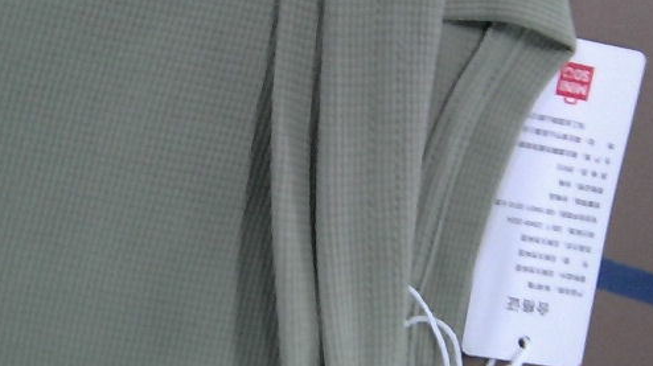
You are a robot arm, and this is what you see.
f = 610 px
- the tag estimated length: 0.09 m
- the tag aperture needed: 0.04 m
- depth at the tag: 0.19 m
